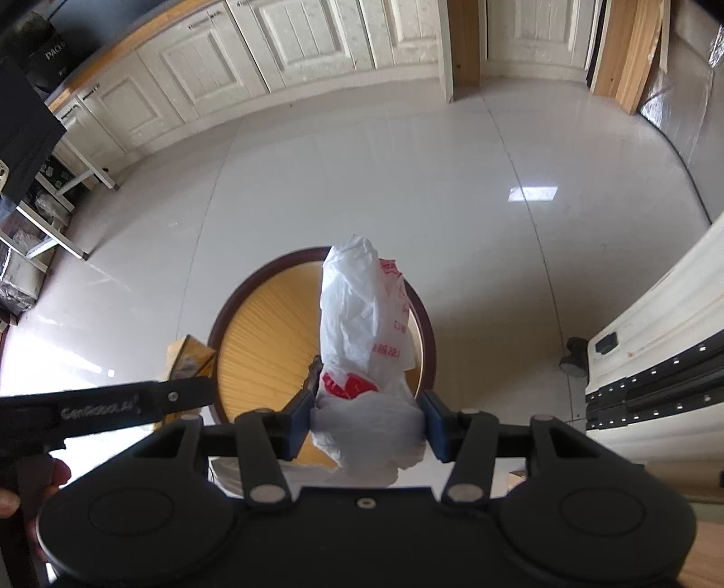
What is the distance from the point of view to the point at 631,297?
1.676 feet

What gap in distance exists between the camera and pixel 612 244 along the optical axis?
1.824 feet

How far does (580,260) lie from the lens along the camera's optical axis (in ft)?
1.84

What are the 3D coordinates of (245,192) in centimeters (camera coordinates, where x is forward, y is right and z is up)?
(80.2, -32.7, 32.1)

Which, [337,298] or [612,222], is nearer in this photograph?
[337,298]

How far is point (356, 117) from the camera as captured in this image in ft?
2.73

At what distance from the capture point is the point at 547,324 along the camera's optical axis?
0.53 m

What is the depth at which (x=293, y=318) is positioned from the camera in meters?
0.46

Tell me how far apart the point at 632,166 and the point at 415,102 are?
0.62m

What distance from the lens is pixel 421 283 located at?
60.9 cm

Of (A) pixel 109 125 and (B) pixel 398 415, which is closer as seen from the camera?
(B) pixel 398 415

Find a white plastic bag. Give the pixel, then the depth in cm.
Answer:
(362, 316), 13.9 cm

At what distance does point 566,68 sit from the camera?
2.354 feet

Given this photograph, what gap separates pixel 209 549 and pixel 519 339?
0.57 m

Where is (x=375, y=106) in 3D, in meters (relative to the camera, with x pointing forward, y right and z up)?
(0.836, 0.015, 0.596)

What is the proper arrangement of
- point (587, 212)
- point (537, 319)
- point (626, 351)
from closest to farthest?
1. point (626, 351)
2. point (537, 319)
3. point (587, 212)

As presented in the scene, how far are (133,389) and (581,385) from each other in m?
0.60

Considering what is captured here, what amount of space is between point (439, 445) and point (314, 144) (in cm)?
88.9
